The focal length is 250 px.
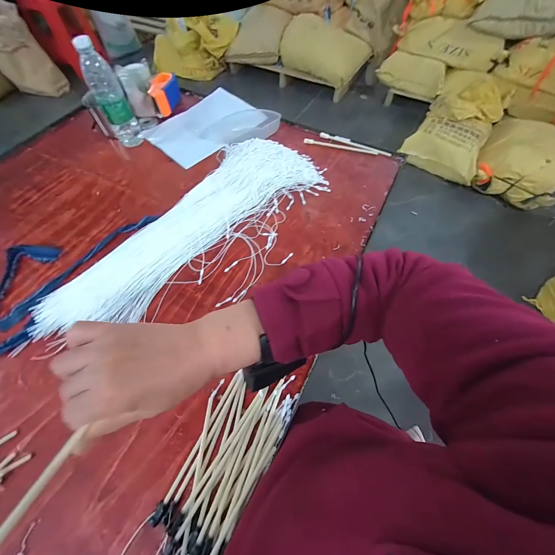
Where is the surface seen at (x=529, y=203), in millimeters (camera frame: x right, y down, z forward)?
(1412, -414, 1413)

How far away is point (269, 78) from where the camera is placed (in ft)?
7.071

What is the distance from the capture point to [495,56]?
5.026 ft

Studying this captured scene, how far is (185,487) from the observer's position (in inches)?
13.05

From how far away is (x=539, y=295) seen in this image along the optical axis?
1181 millimetres

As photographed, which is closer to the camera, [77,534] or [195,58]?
[77,534]

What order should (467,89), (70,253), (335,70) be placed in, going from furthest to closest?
(335,70) → (467,89) → (70,253)

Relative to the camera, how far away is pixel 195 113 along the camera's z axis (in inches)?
29.05

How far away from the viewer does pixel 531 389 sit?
13.9 centimetres

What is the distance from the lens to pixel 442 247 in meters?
1.388

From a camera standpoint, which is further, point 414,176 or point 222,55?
point 222,55

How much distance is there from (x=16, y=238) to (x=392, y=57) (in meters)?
2.408

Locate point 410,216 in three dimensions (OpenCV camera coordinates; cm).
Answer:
(77.0, -35.6, 146.2)

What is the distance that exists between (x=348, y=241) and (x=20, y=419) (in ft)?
2.146

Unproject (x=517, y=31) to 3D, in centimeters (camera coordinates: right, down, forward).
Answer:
(134.3, -137.7, 141.1)

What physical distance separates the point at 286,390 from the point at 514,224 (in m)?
1.823

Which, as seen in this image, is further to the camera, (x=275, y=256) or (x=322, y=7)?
(x=322, y=7)

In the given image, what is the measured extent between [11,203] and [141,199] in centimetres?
33.1

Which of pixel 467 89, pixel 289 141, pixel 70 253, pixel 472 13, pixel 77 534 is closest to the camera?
pixel 77 534

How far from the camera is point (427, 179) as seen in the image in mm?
1481

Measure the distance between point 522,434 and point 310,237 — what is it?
44.2 cm

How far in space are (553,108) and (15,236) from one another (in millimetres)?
2661

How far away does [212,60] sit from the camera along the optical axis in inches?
79.69
